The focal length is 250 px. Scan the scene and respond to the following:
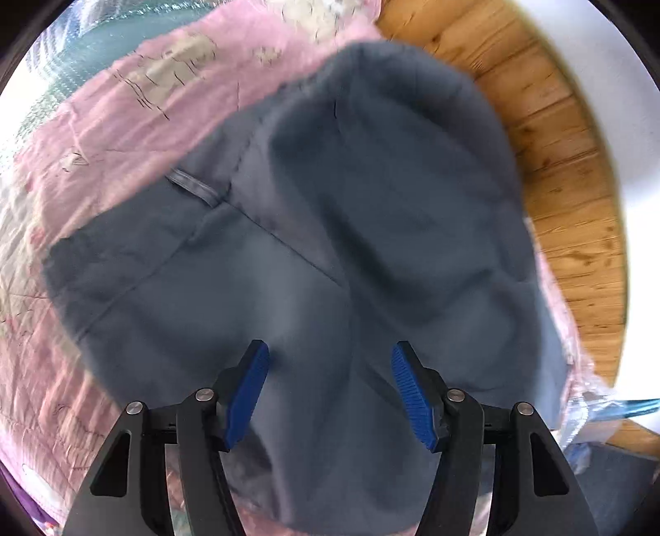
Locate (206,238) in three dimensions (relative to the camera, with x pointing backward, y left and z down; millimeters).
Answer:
(-148, 79, -25)

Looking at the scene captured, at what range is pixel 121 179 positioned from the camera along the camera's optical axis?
0.13 meters

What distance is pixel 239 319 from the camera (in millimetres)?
143

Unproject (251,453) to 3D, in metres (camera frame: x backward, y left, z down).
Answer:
(-0.120, 0.047, 0.106)

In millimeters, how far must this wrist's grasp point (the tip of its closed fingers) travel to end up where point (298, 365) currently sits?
22

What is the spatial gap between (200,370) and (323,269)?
96 millimetres

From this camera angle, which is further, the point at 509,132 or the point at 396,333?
the point at 509,132

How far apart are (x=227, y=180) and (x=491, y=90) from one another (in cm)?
37.1

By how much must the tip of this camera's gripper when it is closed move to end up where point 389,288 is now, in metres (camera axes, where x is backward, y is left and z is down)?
(-0.045, -0.043, -0.026)

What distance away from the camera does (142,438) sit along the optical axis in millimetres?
49

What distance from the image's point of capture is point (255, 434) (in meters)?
0.12

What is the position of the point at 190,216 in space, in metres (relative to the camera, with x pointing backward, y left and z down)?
(-0.146, 0.091, -0.040)

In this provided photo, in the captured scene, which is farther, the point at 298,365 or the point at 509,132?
the point at 509,132

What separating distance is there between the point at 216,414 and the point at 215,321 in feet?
0.27

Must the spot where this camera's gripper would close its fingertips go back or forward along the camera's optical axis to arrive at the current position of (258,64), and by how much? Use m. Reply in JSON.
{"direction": "forward", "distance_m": 0.048}

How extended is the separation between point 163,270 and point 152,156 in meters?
0.09

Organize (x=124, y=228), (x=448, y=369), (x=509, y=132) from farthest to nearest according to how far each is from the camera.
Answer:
(x=509, y=132)
(x=448, y=369)
(x=124, y=228)

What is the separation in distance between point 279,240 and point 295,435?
0.12m

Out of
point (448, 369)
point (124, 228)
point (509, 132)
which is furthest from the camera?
point (509, 132)

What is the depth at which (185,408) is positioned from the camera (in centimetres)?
6.3

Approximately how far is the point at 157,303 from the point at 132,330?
25 millimetres

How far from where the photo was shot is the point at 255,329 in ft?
0.46

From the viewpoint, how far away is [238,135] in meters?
0.16

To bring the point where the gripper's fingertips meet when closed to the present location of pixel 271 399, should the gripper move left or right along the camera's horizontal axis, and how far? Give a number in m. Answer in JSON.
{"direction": "left", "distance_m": 0.032}

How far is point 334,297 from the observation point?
14.8 centimetres

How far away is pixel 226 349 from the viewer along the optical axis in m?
0.14
